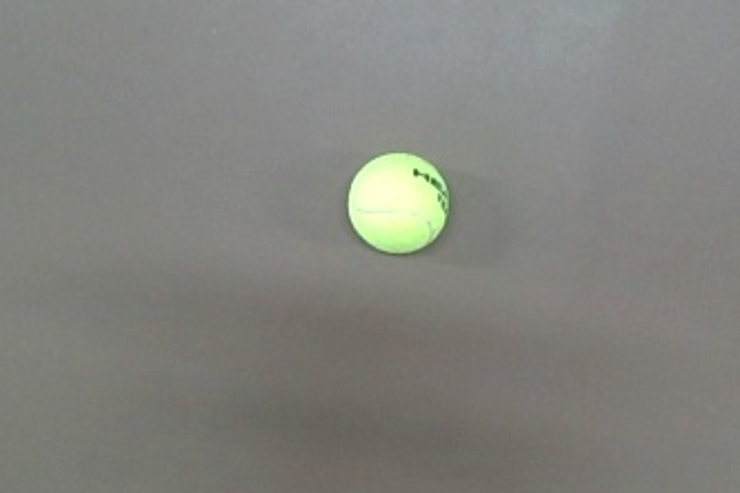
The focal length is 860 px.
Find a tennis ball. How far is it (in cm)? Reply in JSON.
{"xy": [396, 192], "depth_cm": 54.5}
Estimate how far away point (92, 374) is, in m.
0.61
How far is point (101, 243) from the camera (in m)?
0.60
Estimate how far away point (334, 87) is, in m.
0.59
